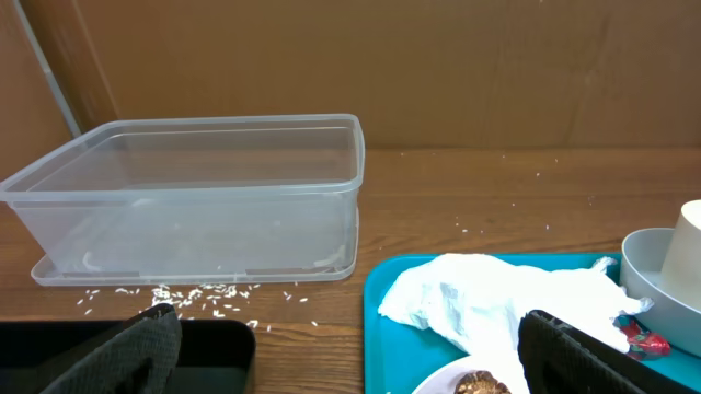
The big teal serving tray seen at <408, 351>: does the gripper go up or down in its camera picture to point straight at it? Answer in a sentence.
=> To line up on the big teal serving tray seen at <408, 351>, the camera view shows the gripper should go down.
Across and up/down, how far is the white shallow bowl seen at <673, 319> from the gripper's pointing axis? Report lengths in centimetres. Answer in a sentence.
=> The sideways and vertical offset from the gripper's axis to the white shallow bowl seen at <673, 319> is 22.9 centimeters right and 11.6 centimeters down.
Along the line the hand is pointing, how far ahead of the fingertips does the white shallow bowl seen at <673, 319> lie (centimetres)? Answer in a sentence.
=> Projected onto the approach axis, the distance from the fingertips to the white shallow bowl seen at <673, 319> comes to 11.8 centimeters.
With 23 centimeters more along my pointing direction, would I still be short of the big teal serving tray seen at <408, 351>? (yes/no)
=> no
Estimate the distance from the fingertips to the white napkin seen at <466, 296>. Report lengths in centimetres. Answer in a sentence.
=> Right now, the white napkin seen at <466, 296> is 19.3 centimeters from the gripper tips.
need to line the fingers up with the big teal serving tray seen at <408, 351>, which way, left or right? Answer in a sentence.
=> The big teal serving tray seen at <408, 351> is positioned to the gripper's right.
